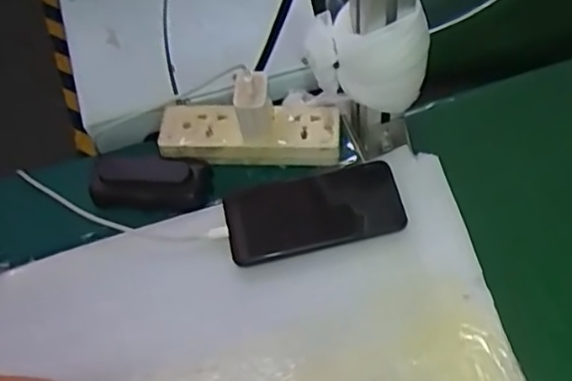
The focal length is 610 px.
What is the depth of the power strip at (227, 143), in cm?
58.7
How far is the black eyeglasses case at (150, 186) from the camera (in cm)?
56.4
